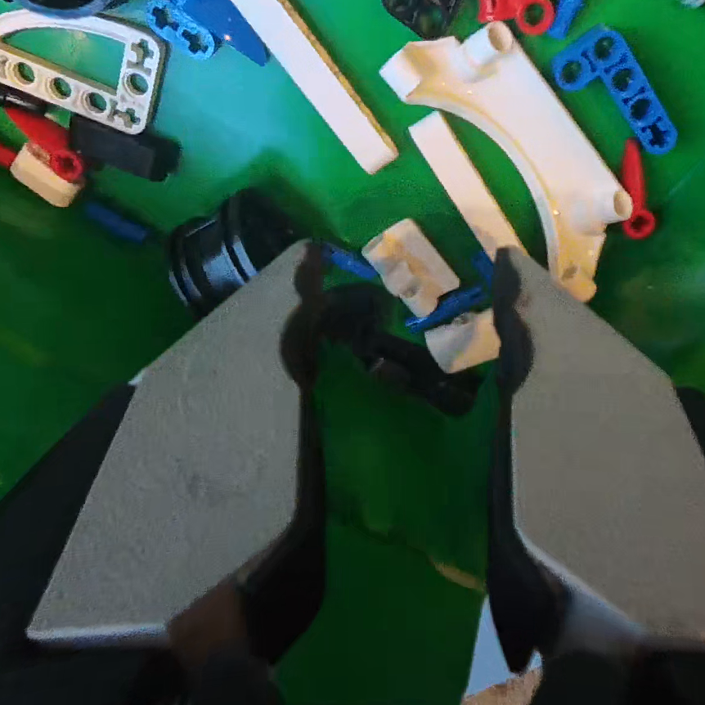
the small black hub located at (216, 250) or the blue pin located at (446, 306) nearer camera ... the small black hub
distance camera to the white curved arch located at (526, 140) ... 149 mm
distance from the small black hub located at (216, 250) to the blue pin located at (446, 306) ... 62 mm
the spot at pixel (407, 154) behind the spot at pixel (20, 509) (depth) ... 77 mm
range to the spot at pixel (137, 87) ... 154 mm
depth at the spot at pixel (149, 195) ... 170 mm
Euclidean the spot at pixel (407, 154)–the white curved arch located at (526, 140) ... 28 mm
